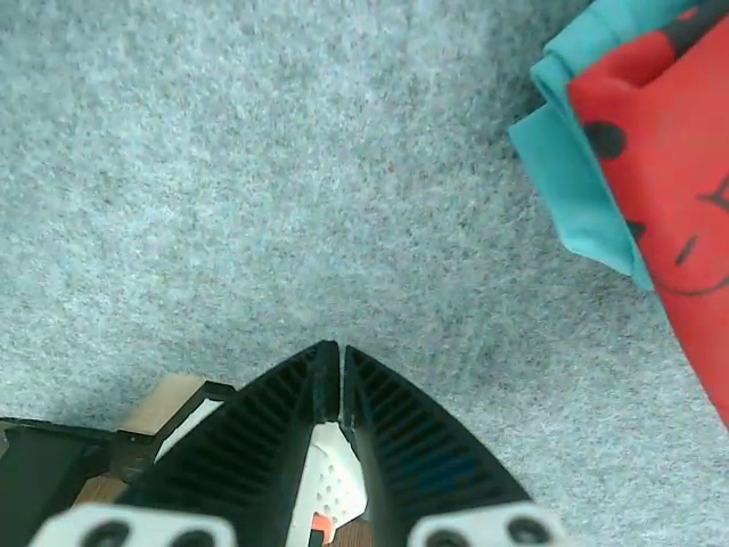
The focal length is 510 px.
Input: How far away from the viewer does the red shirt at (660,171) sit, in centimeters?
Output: around 11.1 centimeters
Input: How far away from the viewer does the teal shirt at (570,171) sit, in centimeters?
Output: around 13.3 centimeters
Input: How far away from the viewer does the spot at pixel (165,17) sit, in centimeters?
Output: around 15.4 centimeters
